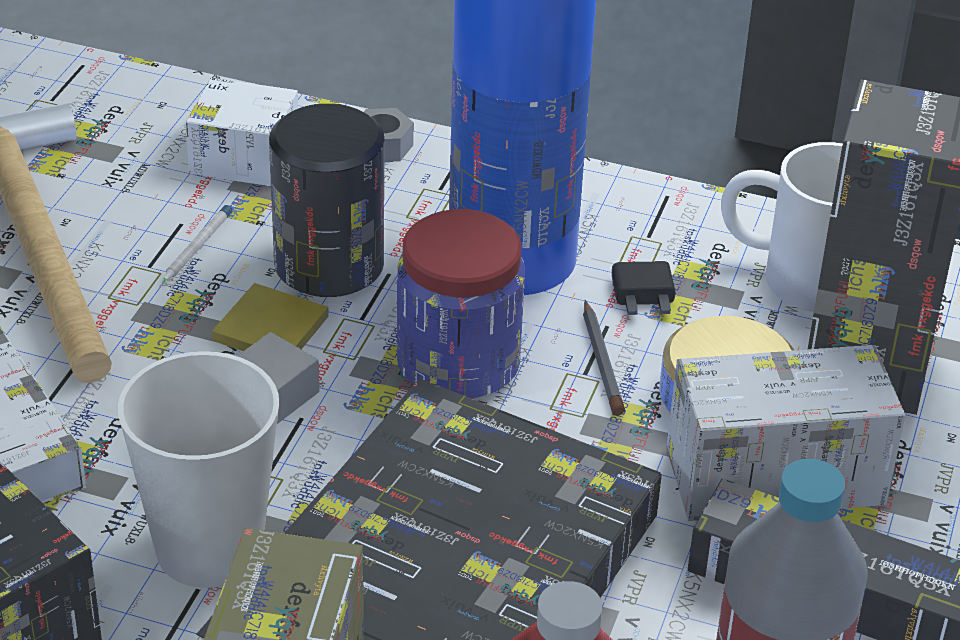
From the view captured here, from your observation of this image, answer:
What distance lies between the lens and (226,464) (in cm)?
113.2

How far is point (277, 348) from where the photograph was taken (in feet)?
4.34

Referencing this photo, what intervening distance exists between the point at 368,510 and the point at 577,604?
24.1 cm

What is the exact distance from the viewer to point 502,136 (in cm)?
133.2

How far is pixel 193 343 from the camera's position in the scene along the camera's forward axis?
4.484 ft

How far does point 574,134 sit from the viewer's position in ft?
4.43

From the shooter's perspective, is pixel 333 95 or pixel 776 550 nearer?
pixel 776 550

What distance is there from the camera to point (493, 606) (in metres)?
1.15

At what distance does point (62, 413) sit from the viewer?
51.67 inches

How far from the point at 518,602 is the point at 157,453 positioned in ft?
0.69

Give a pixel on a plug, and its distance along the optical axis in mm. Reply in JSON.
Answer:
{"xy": [643, 285], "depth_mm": 1403}

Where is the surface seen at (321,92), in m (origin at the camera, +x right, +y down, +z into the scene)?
(-0.237, -0.340, 3.173)

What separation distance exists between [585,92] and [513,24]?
3.34 inches

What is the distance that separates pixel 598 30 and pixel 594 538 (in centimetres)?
221.4

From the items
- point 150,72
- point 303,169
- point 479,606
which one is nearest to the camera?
point 479,606

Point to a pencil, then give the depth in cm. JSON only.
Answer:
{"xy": [603, 360], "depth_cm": 135.4}

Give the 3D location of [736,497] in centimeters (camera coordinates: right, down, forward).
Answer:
(14.8, 10.2, 122.2)

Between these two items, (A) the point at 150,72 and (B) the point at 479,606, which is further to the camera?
(A) the point at 150,72

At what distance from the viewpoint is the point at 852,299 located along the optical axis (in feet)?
4.24
